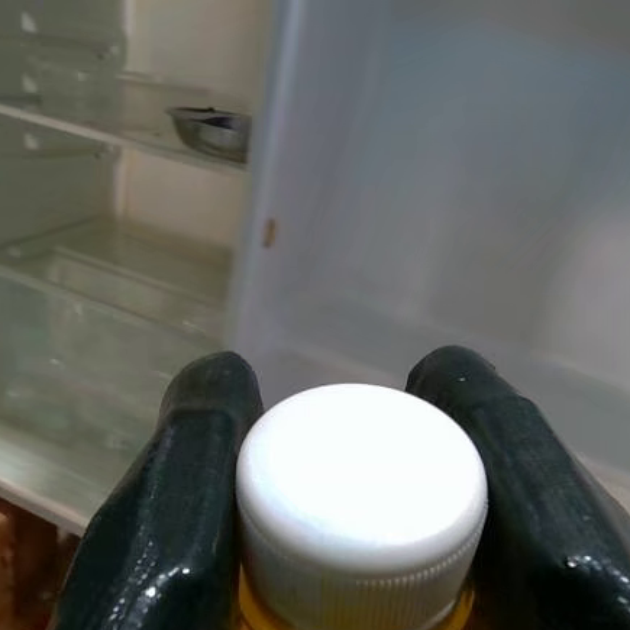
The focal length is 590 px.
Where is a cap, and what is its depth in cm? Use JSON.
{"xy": [364, 493], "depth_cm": 6.1}
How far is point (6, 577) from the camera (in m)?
0.77
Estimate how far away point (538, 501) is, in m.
0.06
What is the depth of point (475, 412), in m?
0.07
